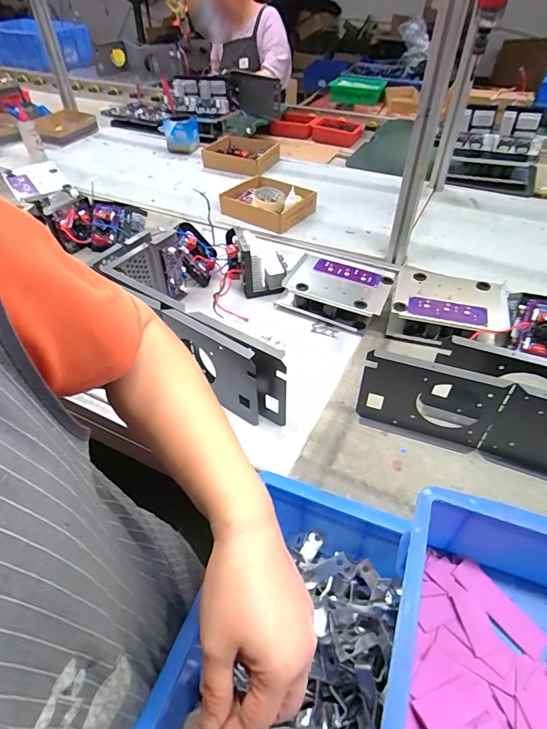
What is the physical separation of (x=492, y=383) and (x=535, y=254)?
685mm

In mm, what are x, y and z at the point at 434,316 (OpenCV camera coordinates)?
(291, -86, 748)

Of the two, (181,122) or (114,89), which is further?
(114,89)

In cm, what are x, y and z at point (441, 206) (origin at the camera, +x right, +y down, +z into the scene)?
(48.5, -45.7, 119.6)

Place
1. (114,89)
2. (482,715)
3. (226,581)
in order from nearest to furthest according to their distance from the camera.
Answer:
1. (226,581)
2. (482,715)
3. (114,89)

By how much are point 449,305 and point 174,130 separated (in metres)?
1.200

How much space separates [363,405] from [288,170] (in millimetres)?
1020

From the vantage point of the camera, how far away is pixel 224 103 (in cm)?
150.5

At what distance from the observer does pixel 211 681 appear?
240 millimetres

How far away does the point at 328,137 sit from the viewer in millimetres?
1732

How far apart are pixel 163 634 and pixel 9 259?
319mm

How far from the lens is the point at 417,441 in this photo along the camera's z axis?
0.636 m

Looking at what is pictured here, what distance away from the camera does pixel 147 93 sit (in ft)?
6.901

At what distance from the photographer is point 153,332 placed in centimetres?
34.3

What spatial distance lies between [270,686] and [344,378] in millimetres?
540

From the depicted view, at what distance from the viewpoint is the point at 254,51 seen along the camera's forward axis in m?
1.965

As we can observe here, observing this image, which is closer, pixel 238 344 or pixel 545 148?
pixel 238 344

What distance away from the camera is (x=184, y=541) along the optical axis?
633mm

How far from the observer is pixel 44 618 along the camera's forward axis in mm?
200

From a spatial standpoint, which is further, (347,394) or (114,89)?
(114,89)

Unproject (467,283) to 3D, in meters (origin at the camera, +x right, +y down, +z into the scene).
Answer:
(0.382, -0.159, 0.813)

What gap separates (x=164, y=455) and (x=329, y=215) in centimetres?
100.5

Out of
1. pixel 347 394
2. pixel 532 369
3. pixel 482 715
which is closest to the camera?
pixel 482 715
